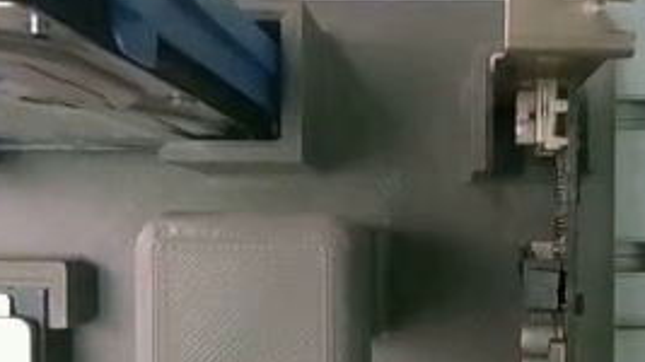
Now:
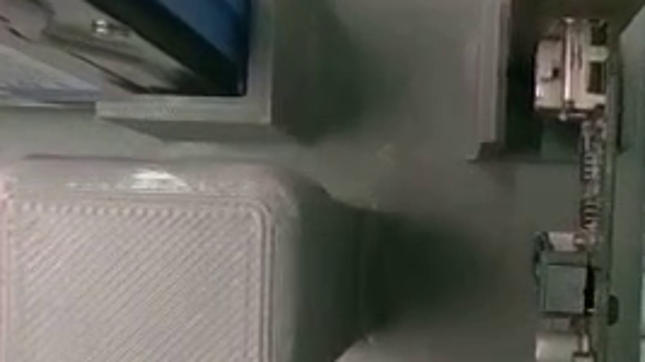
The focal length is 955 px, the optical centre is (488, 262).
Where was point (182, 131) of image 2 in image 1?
[229, 169]
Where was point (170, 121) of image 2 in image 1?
[220, 162]
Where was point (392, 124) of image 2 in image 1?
[398, 153]
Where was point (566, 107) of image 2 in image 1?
[538, 146]
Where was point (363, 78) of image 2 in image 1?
[373, 115]
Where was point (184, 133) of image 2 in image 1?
[225, 168]
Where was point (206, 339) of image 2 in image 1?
[291, 333]
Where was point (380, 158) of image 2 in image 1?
[389, 182]
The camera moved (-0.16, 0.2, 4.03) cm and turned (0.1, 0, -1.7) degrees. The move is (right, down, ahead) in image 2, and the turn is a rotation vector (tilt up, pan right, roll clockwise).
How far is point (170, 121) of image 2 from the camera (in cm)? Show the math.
In image 1: (220, 162)
Lens distortion: small
Without the rotation = (220, 162) rotated by (-0.1, 0, 1.7) degrees = (223, 156)
Shift in x = 223 - 170 = 53 px
Pixels from centre = 223 - 488 = -265 px
Depth = (focal length * move right - pixels from centre * move ahead) / shift = (955 * (-0.16) - (-265) * 4.03) / 53 = (-152.8 - (-1067.95)) / 53 = 915.15 / 53 = 17.3 cm
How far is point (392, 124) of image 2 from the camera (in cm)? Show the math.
In image 1: (398, 153)
Lens distortion: small
Without the rotation = (398, 153) rotated by (-0.1, 0, 1.7) degrees = (401, 152)
Shift in y = 152 - 124 = 28 px
Pixels from centre = 152 - 262 = -110 px
Depth = (focal length * move down - pixels from centre * move ahead) / shift = (955 * 0.2 - (-110) * 4.03) / 28 = (191 - (-443.3)) / 28 = 634.3 / 28 = 22.7 cm
